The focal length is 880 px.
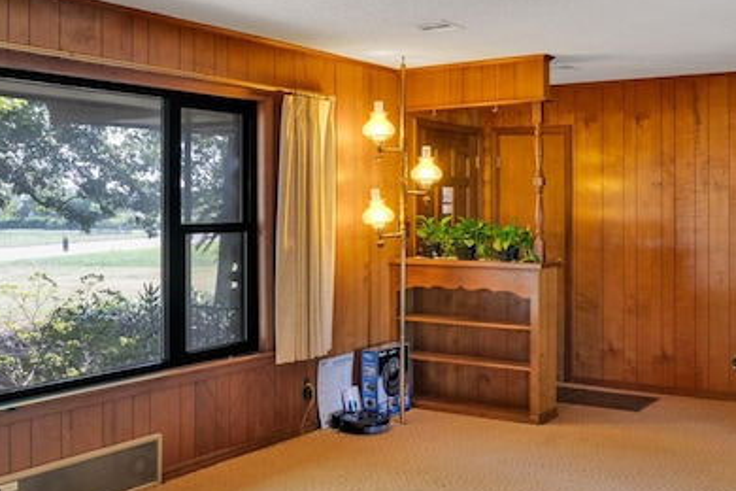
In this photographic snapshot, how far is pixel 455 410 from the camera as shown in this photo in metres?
5.96

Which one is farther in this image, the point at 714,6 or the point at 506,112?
the point at 506,112

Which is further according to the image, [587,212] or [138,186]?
[587,212]

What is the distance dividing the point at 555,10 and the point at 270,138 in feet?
6.00

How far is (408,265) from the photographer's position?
612 centimetres

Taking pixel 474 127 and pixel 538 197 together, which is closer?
pixel 538 197

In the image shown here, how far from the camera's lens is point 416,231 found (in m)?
6.26

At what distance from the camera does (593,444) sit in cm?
508

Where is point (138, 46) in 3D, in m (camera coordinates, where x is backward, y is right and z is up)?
(-4.49, -1.11, 0.96)

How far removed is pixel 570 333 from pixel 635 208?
3.65 feet

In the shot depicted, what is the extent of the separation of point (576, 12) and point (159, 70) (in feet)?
6.84

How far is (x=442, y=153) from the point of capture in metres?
6.99

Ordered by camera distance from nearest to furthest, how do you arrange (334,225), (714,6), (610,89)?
(714,6), (334,225), (610,89)

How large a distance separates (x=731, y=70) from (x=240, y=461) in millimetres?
4235

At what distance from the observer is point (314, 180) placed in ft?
17.4

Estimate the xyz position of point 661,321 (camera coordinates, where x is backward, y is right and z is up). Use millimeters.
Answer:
(-6495, 2225, -576)

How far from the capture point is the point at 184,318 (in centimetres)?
486

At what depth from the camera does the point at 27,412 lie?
3987 mm

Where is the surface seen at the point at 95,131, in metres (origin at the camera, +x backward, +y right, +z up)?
(-4.46, -1.31, 0.55)

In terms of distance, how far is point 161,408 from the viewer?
181 inches

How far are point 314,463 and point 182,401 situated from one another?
2.56 feet

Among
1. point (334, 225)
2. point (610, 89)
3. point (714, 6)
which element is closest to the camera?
point (714, 6)

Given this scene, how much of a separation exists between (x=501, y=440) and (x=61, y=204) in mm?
2758
